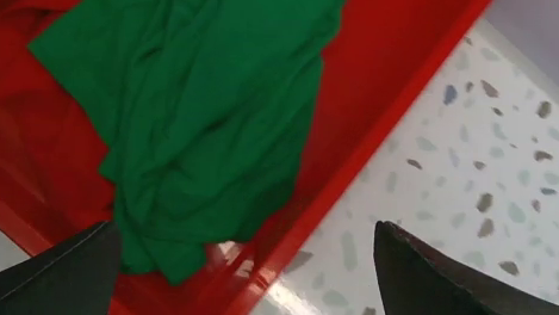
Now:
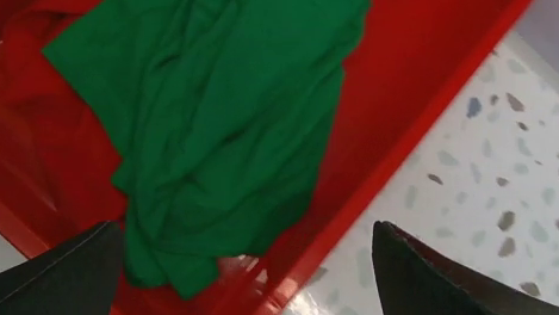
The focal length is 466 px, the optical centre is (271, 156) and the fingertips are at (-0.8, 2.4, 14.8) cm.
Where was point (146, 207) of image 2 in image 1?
[132, 194]
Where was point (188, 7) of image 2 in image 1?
[170, 2]
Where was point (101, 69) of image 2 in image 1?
[86, 63]
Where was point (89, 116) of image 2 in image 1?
[76, 109]
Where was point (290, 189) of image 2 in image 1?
[273, 176]
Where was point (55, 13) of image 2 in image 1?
[39, 10]
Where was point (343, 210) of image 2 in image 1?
[323, 194]
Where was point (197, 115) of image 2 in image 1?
[180, 104]
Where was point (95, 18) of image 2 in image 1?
[79, 14]
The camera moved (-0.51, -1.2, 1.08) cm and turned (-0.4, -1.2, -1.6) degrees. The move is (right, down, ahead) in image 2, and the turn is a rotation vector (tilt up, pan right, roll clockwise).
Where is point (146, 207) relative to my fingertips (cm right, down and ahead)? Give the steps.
Same point in image 1: (132, 194)
Lens distortion: small
With the camera's turn undone = (132, 194) rotated by (0.4, 1.2, 1.6) degrees = (142, 187)
Parallax in y = 187 - 207 = -20 px
Pixels from centre = 187 - 156 = 31 px
Depth = (focal length * move down - pixels from centre * move ahead) / parallax = (466 * (-1.2) - 31 * 1.08) / (-20) = (-559.2 - 33.48) / (-20) = -592.68 / (-20) = 29.6 cm
Right of the camera = (x - centre x) * depth / focal length = (146 - 271) * 29.6 / 466 = -7.9 cm
Down from the camera = (y - centre y) * depth / focal length = (207 - 156) * 29.6 / 466 = 3.2 cm
From the fingertips = (right, down, depth) - fingertips = (-7.9, 3.2, 29.6) - (-0.8, 2.4, 14.8) = (-7.1, 0.8, 14.8) cm
Between the fingers? no
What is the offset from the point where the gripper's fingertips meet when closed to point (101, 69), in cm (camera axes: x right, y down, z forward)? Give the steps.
Same point in image 1: (86, 63)
Lens distortion: small
With the camera's turn undone = (86, 63) rotated by (0.4, 1.2, 1.6) degrees = (100, 55)
Parallax in y = 55 - 69 = -14 px
Pixels from centre = 55 - 156 = -101 px
Depth = (focal length * move down - pixels from centre * move ahead) / parallax = (466 * (-1.2) - (-101) * 1.08) / (-14) = (-559.2 - (-109.08)) / (-14) = -450.12 / (-14) = 32.2 cm
Right of the camera = (x - centre x) * depth / focal length = (101 - 271) * 32.2 / 466 = -11.7 cm
Down from the camera = (y - centre y) * depth / focal length = (69 - 156) * 32.2 / 466 = -6.0 cm
From the fingertips = (right, down, depth) - fingertips = (-11.7, -6.0, 32.2) - (-0.8, 2.4, 14.8) = (-10.9, -8.4, 17.4) cm
Between the fingers? no
